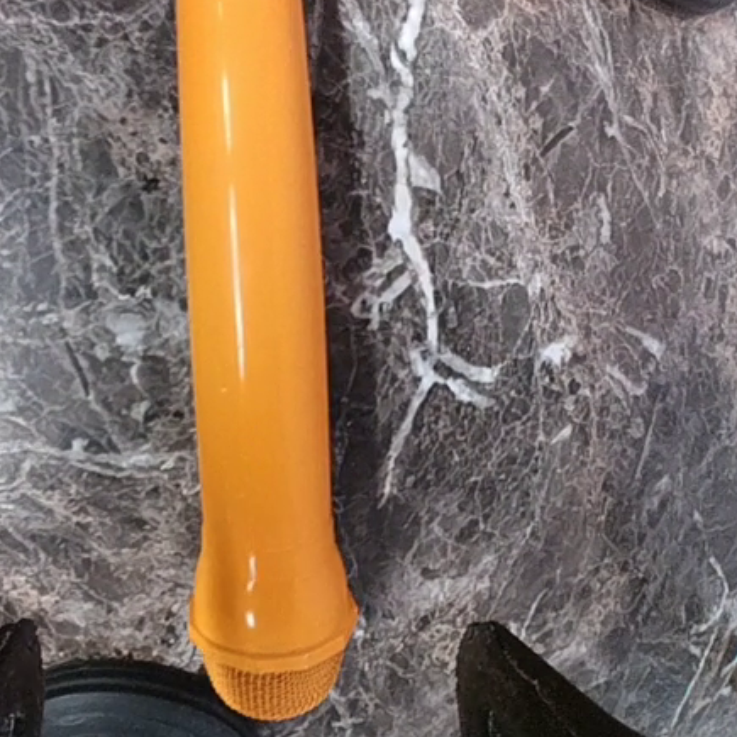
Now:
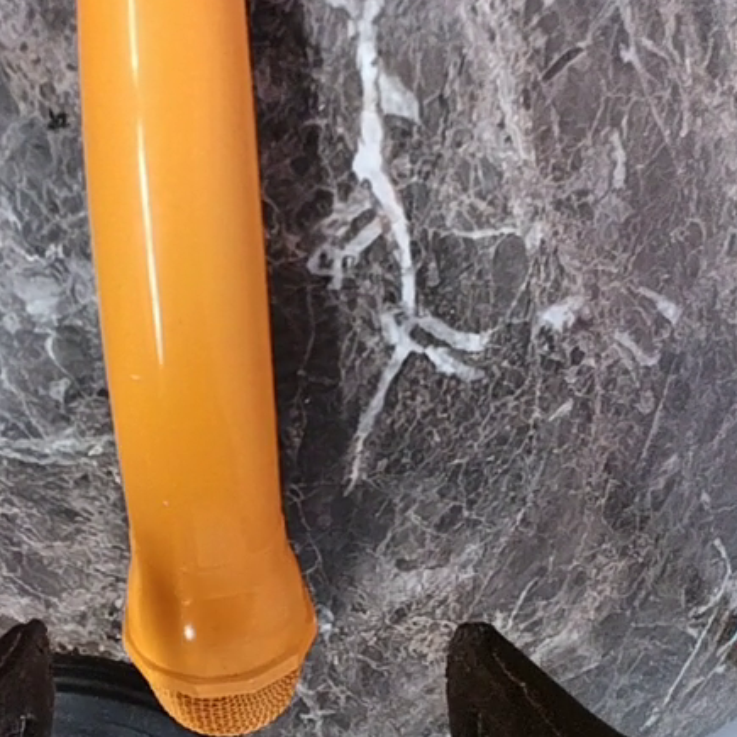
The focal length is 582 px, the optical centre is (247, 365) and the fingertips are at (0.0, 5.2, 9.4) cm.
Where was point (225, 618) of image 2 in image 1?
[282, 601]
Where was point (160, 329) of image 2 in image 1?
[242, 352]
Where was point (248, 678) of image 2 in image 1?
[302, 654]
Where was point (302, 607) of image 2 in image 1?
[346, 599]
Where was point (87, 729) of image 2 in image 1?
[138, 728]
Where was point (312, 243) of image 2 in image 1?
[355, 291]
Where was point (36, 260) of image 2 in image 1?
[127, 299]
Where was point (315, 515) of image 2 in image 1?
[353, 526]
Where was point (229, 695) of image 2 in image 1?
[284, 672]
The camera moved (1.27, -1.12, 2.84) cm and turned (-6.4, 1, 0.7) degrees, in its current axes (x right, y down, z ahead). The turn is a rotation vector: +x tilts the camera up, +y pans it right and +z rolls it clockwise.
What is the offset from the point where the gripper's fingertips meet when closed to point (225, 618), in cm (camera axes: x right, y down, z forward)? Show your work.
Match in image 1: (282, 601)
Lens distortion: noticeable, but triangulation still works here
Without the rotation = (282, 601) rotated by (6.4, -1, -0.7) degrees = (273, 528)
Parallax in y = 528 - 618 = -90 px
Pixels from centre = 528 - 365 = 163 px
Depth = (focal length * move down - pixels from centre * move ahead) / parallax = (582 * (-1.12) - 163 * 2.84) / (-90) = (-651.84 - 462.92) / (-90) = -1114.76 / (-90) = 12.4 cm
Right of the camera ≈ -0.5 cm
Down from the camera ≈ 5.7 cm
Offset = (right, down, depth) - fingertips = (-0.5, 5.7, 12.4) - (0.0, 5.2, 9.4) = (-0.5, 0.5, 3.0) cm
Between the fingers? no
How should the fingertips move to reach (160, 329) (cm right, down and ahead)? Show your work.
Match in image 1: (242, 352)
Lens distortion: small
Without the rotation = (242, 352) rotated by (6.4, -1, -0.7) degrees = (231, 287)
Parallax in x = 231 - 160 = 71 px
Pixels from centre = 231 - 247 = -16 px
Depth = (focal length * move right - pixels from centre * move ahead) / parallax = (582 * 1.27 - (-16) * 2.84) / 71 = (739.14 - (-45.44)) / 71 = 784.58 / 71 = 11.1 cm
Right of the camera = (x - centre x) * depth / focal length = (160 - 247) * 11.1 / 582 = -1.7 cm
Down from the camera = (y - centre y) * depth / focal length = (329 - 365) * 11.1 / 582 = -0.7 cm
Offset = (right, down, depth) - fingertips = (-1.7, -0.7, 11.1) - (0.0, 5.2, 9.4) = (-1.7, -5.9, 1.7) cm
Between the fingers? no
